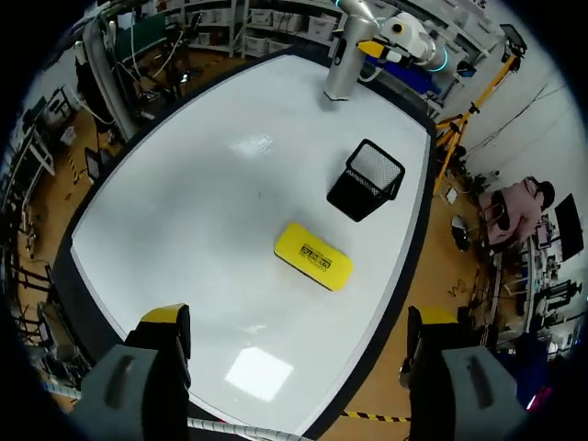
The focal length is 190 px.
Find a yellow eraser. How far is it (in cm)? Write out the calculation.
Location: (299, 247)
Endpoints: (281, 235), (347, 279)
Span in pixels = sqrt((347 - 281)^2 + (279 - 235)^2) = 79 px
Actual span: about 11.0 cm
Depth = focal length * actual span / span in pixels = 190 * 11.0 / 79 = 26.5 cm
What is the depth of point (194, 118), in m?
0.335
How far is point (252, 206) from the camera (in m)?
0.294
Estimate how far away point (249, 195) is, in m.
0.299
